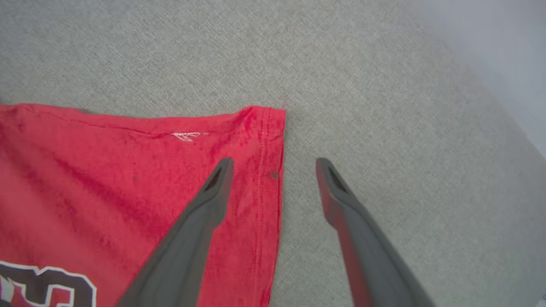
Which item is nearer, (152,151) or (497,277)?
(152,151)

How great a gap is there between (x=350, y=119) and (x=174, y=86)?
151mm

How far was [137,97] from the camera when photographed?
0.536ft

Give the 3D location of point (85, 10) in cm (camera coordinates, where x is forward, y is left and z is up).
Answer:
(15.9, 15.1, 11.4)

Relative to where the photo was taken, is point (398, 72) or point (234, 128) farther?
point (398, 72)

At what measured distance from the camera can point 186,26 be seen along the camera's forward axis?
6.63 inches

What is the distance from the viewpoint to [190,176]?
0.549 feet

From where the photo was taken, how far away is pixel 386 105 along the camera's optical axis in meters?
0.191

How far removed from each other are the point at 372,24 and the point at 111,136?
251mm

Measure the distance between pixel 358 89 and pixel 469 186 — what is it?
0.506 ft

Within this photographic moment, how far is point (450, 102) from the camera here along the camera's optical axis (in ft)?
0.672

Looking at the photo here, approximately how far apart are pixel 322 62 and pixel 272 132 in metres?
0.078

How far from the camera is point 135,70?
0.535 feet

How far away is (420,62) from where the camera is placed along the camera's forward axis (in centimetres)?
20.1

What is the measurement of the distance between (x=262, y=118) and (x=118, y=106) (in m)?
0.114

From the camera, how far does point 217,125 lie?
16.9 centimetres

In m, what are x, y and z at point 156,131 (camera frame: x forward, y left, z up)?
(0.165, 0.092, 0.015)

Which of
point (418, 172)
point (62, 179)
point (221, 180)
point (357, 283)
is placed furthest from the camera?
point (418, 172)

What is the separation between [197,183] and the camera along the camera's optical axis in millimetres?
167

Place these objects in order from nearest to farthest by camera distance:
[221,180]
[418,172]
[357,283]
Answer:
[357,283] < [221,180] < [418,172]

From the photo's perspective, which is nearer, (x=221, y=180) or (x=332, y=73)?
(x=221, y=180)

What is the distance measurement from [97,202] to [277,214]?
0.475 feet

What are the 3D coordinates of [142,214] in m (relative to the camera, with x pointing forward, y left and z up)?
(0.165, 0.104, -0.051)
